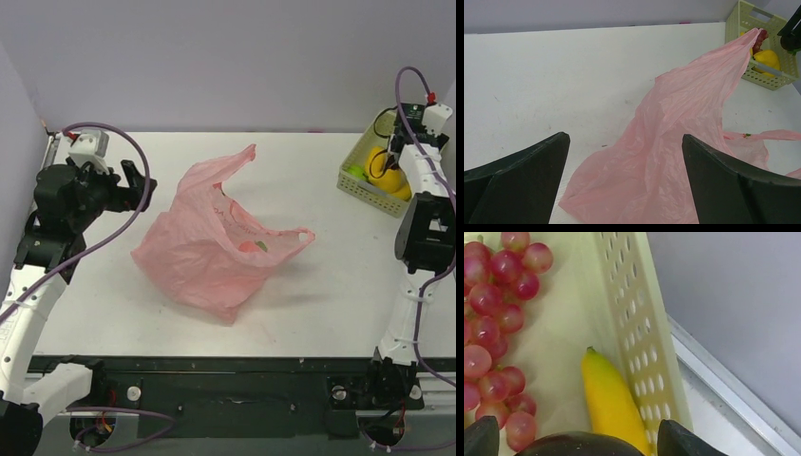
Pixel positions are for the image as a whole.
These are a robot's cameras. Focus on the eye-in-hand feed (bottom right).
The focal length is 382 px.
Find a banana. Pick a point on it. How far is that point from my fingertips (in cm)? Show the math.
Where the fingertips would meet: at (576, 425), depth ≈ 14.9 cm
Banana: at (611, 402), depth ≈ 22.6 cm
Forward = object depth − fingertip depth = 22.6 − 14.9 = 7.7 cm
Right of the fingertips ≈ 1.8 cm
Down from the fingertips ≈ -0.5 cm
Distance = √(forward² + right² + down²) = √(7.7² + 1.8² + (-0.5)²) = 7.9 cm
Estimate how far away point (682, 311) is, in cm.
28.0
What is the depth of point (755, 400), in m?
0.284
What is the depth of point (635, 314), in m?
0.209
